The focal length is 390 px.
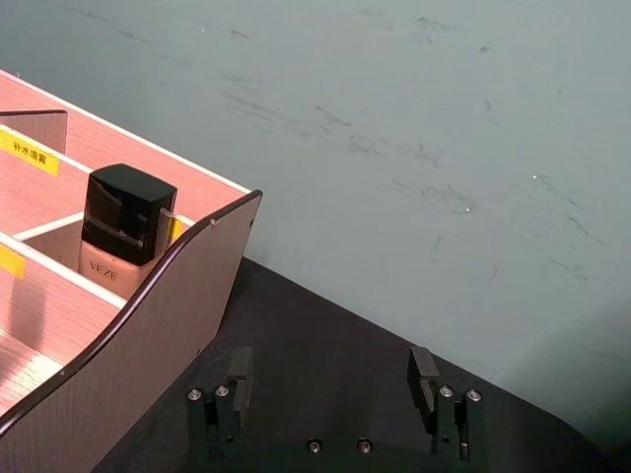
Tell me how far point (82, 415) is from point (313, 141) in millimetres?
304

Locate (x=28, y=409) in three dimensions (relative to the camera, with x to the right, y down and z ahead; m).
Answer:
(-0.101, 0.061, 0.136)

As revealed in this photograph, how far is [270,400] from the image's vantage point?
11.43 inches

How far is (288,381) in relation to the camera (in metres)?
0.313

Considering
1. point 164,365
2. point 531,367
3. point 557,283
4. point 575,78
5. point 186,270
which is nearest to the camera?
point 186,270

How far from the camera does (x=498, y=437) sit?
34.7cm

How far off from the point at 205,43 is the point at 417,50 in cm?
21.2

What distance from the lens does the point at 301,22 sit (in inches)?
14.20

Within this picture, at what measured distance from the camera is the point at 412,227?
1.299 feet

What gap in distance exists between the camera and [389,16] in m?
0.338

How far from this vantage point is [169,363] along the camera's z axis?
249 millimetres

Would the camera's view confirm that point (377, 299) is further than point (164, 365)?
Yes

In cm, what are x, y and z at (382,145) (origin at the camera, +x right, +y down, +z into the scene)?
(6.7, -8.9, 37.7)

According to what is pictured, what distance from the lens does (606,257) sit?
1.154ft

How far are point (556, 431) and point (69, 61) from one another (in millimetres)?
661

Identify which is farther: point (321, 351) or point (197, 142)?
point (197, 142)

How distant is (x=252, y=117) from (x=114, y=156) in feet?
0.519

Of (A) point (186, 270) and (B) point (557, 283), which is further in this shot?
(B) point (557, 283)

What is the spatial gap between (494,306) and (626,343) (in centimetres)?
12.3

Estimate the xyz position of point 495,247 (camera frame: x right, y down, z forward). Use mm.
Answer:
(178, 11, 378)

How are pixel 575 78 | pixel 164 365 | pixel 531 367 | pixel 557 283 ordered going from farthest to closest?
pixel 531 367 → pixel 557 283 → pixel 575 78 → pixel 164 365

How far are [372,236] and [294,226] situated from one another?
8.7 centimetres

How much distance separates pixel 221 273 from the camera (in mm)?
266
